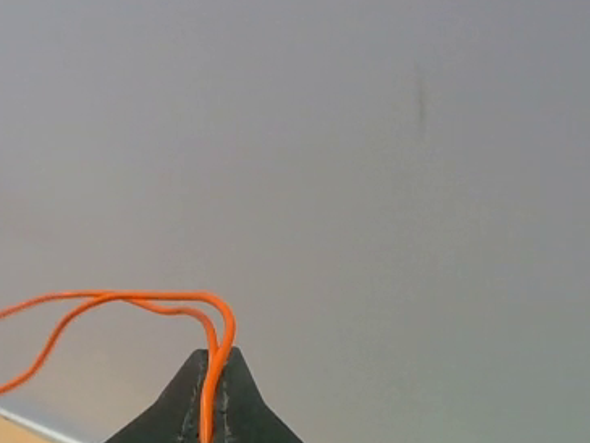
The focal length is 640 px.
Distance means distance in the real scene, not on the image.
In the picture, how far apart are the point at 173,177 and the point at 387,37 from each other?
149mm

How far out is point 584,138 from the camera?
0.754ft

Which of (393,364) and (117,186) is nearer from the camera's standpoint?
(393,364)

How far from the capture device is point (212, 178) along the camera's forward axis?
33.8cm

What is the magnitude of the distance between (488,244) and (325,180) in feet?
0.254

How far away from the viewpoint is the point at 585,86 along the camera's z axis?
0.223 metres

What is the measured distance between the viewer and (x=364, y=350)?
1.073 feet

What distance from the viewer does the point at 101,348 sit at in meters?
0.481

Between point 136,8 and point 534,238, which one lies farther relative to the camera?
point 136,8

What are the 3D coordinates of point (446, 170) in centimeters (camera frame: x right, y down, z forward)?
(6.0, -2.0, 26.3)

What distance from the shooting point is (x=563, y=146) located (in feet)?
0.770

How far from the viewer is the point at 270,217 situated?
32.6 centimetres

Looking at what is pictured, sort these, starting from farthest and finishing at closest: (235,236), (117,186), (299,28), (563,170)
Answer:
(117,186)
(235,236)
(299,28)
(563,170)

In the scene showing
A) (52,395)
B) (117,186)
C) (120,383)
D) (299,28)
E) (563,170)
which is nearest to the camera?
(563,170)

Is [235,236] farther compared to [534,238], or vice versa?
[235,236]

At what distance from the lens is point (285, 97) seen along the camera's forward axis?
291 millimetres

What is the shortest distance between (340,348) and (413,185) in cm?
10.6

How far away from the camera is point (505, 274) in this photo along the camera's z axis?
0.876ft

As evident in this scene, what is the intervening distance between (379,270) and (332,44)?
103 mm

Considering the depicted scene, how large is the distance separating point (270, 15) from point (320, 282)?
0.128 meters

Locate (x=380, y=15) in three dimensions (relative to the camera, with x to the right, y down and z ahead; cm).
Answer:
(3.2, -7.7, 25.2)

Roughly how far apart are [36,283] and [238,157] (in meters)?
0.265

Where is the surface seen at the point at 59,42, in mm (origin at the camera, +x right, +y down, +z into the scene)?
(-134, -101, 360)
